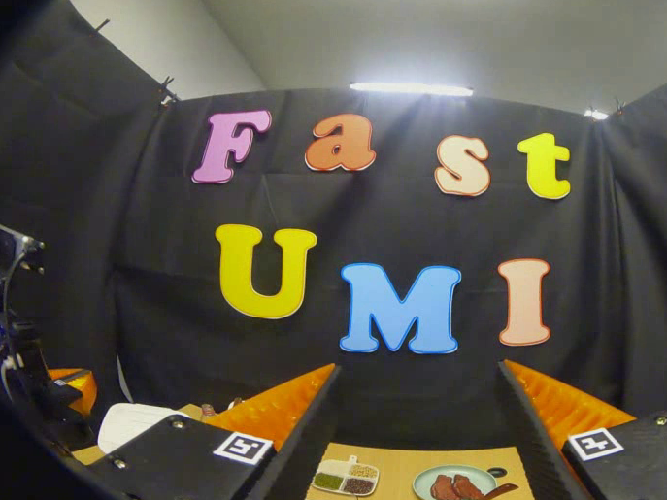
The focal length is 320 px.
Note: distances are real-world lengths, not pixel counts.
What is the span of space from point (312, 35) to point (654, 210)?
2.83 meters

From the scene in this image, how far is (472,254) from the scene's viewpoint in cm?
83.9

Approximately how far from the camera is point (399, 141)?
3.081ft

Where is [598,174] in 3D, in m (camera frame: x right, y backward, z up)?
(0.902, -0.765, 0.304)

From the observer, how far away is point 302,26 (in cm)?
201.1

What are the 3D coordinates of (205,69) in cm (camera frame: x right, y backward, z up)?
(-125.9, -210.6, 168.8)

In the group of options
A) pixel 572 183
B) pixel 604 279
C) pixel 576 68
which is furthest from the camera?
pixel 576 68

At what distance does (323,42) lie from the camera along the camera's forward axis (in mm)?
2222

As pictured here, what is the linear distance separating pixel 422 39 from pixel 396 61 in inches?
16.65

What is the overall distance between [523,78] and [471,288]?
2.63 m

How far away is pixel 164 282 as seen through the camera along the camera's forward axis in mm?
980

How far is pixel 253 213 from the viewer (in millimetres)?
963

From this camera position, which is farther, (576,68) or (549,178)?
(576,68)

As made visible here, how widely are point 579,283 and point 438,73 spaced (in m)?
2.62

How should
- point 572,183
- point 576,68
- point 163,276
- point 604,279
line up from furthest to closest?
point 576,68
point 163,276
point 572,183
point 604,279

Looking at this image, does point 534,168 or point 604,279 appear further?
point 534,168

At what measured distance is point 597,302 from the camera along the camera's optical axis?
69.4 centimetres

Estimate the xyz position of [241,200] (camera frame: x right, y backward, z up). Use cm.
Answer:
(-30.7, -97.7, 17.4)

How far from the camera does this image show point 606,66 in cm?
140.5

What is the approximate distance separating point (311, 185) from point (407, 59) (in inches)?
89.77

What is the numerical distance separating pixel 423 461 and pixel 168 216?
1.19m

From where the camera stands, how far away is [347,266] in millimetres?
898
